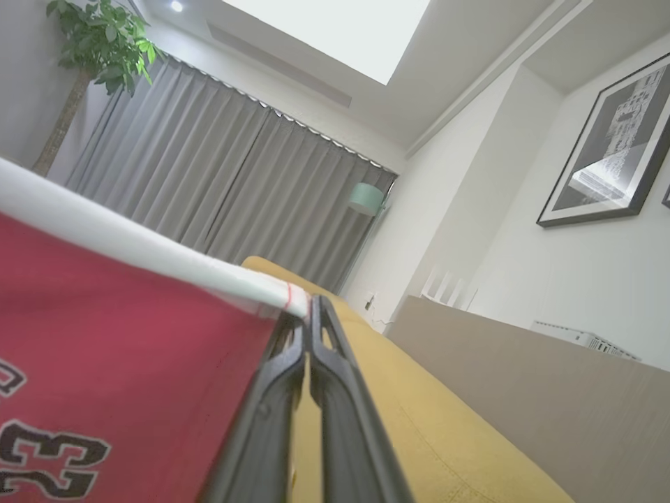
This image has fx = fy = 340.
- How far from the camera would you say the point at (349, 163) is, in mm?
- Roughly 3866 millimeters from the viewpoint.
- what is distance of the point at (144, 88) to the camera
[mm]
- 3579 millimeters.
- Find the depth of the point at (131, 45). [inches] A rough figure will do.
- Around 111 inches.
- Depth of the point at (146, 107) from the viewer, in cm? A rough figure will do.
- I'd estimate 359 centimeters.
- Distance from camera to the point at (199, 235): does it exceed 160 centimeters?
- Yes.
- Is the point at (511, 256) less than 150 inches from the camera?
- Yes.
